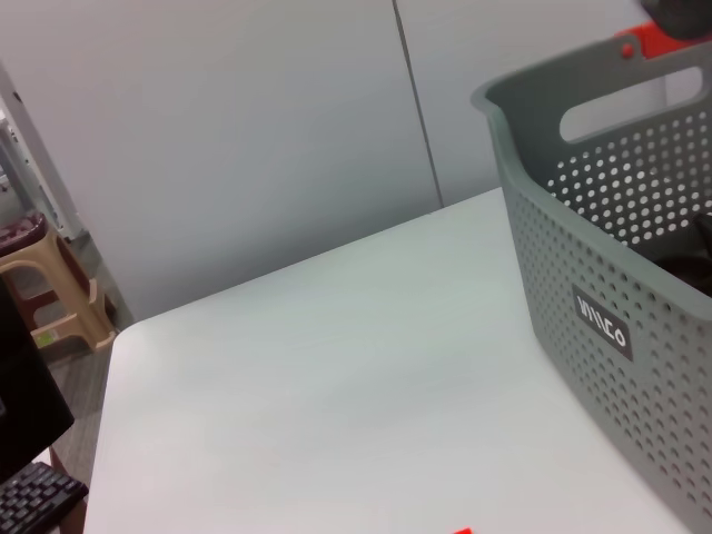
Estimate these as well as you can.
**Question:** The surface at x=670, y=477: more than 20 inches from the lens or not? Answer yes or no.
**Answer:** No.

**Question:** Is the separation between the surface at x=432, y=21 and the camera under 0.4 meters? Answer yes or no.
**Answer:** No.

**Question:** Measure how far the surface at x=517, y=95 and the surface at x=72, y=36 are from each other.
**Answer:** Approximately 442 millimeters.

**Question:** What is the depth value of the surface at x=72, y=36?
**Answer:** Approximately 653 millimeters.

